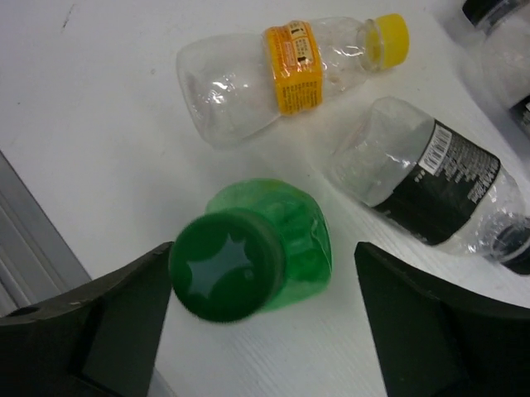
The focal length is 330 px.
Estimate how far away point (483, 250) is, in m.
0.191
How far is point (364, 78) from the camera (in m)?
0.230
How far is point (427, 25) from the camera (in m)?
0.231
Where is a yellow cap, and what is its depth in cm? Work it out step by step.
Pixel: (387, 40)
Opposite edges: (366, 41), (408, 41)
Size in pixels = 408 - 366 = 42 px
Physical size ~ 2.7 cm
Depth = focal length * physical size / size in pixels = 330 * 2.7 / 42 = 21.2 cm
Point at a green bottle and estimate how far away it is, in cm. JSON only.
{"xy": [254, 255], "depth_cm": 8.0}
